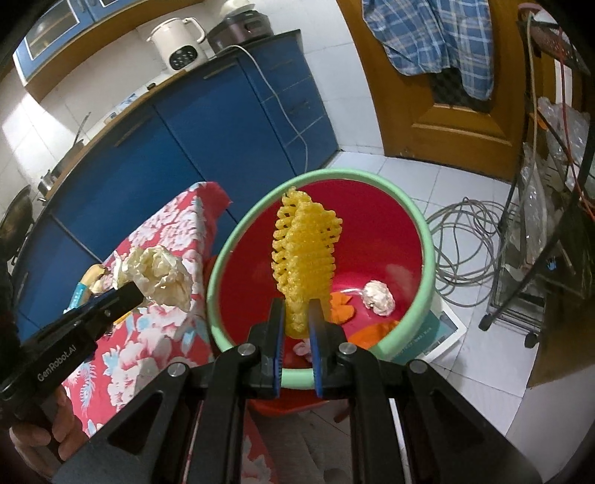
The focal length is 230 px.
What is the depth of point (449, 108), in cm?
66.4
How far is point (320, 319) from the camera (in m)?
0.098
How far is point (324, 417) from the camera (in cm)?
52.2
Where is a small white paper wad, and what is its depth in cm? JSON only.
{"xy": [378, 294], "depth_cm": 37.0}
